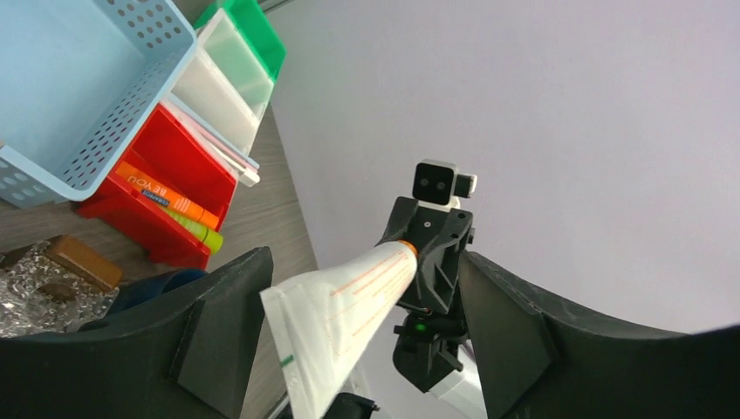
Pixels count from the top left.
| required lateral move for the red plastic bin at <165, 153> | left |
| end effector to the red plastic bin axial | 26.7 centimeters |
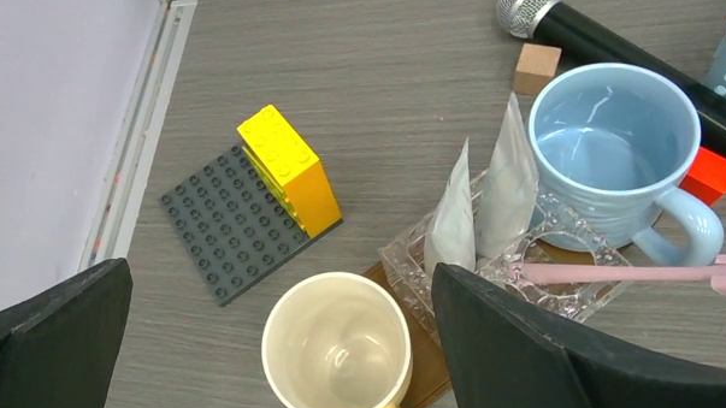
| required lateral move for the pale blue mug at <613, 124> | right |
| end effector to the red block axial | 16.9 centimeters |
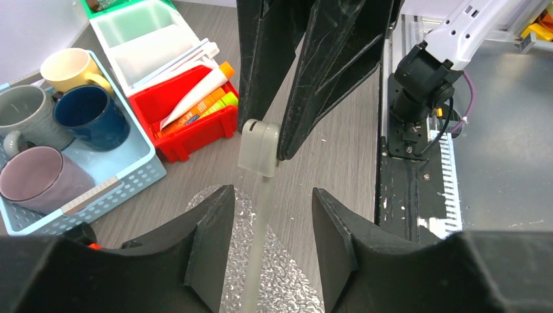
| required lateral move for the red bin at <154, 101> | left |
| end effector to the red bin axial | 31.7 centimeters |
